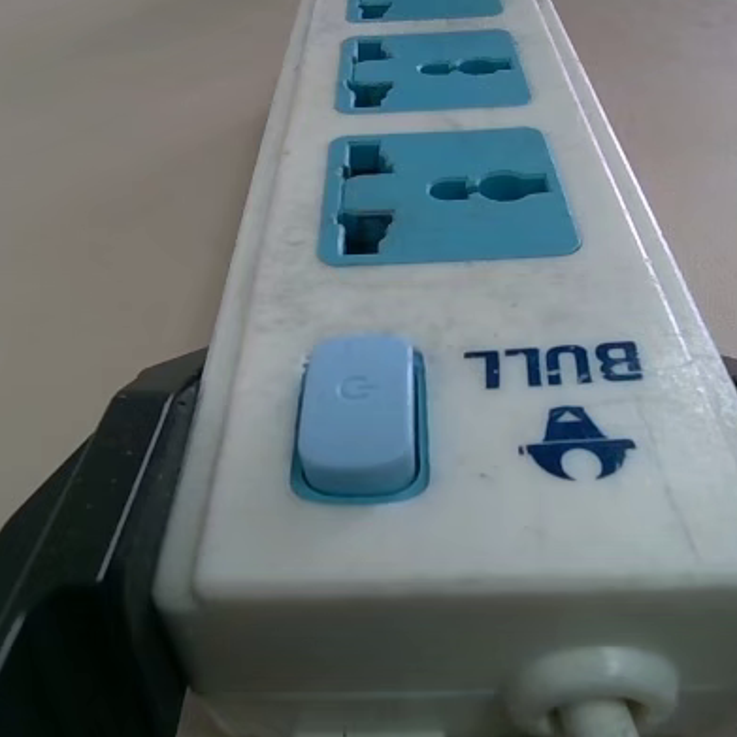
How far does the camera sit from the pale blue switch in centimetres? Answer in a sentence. In this image, the depth of the pale blue switch is roughly 7.1 cm.
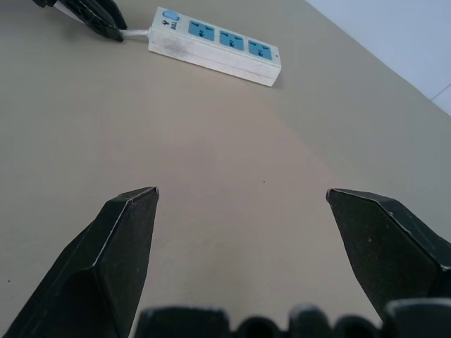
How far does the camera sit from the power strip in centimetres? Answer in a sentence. In this image, the depth of the power strip is roughly 35.1 cm.
